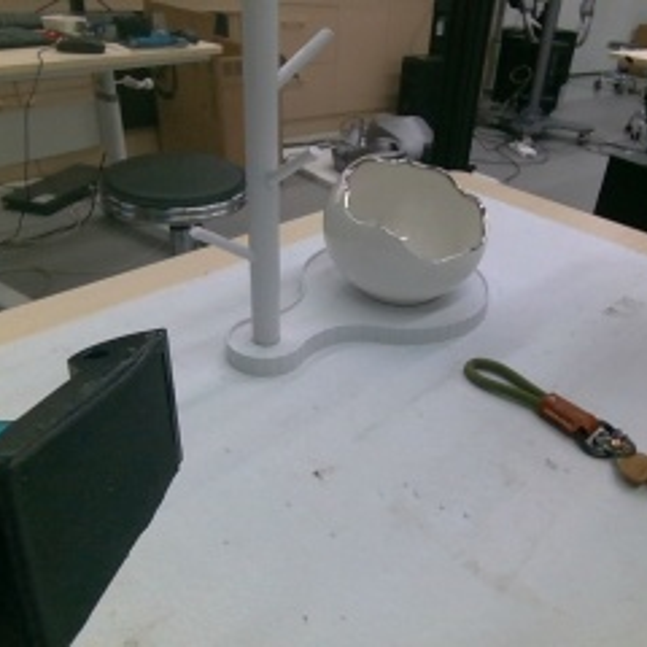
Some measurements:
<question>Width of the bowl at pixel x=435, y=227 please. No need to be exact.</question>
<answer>about 13 centimetres</answer>
